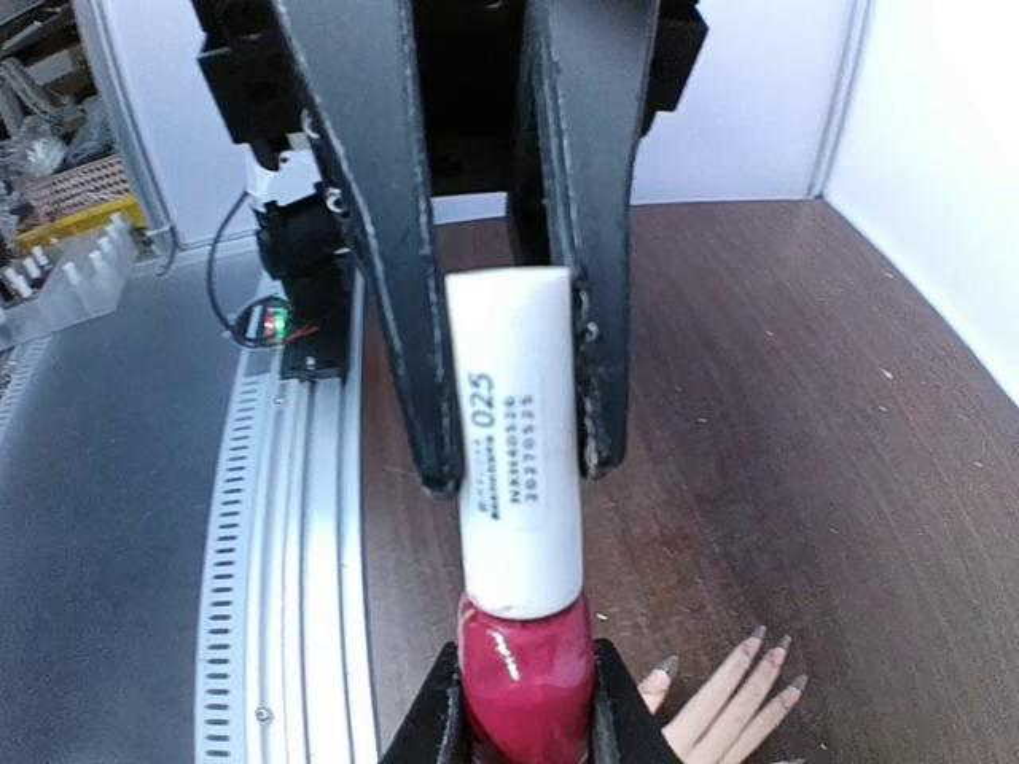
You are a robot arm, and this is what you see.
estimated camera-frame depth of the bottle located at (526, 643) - 0.063 meters
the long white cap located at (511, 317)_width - 0.013 meters
